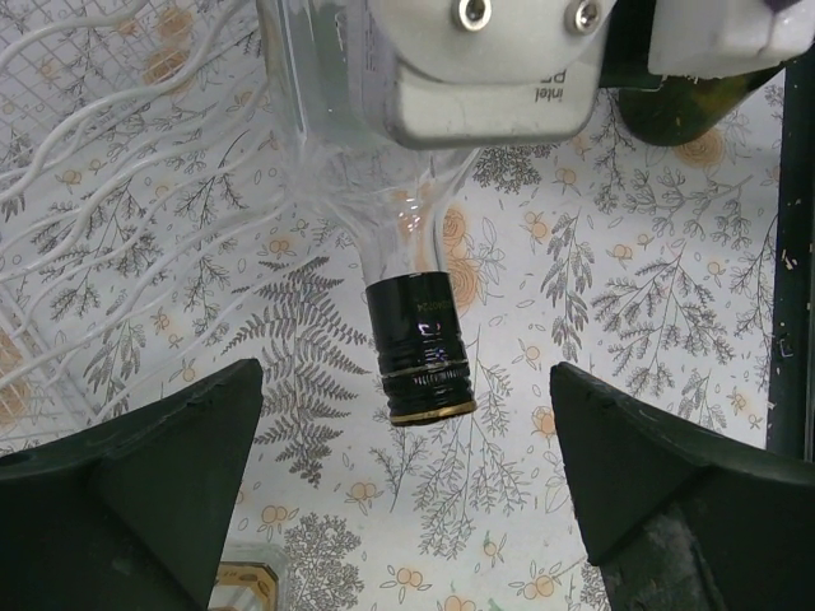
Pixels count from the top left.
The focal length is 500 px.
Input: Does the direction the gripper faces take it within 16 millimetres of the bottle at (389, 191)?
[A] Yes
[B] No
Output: B
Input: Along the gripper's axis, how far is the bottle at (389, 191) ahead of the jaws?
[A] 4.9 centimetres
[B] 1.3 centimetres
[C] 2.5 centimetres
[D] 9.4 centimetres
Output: A
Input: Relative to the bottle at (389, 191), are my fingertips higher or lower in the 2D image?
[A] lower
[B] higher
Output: A
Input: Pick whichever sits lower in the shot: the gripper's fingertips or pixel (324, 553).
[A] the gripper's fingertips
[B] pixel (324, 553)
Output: B
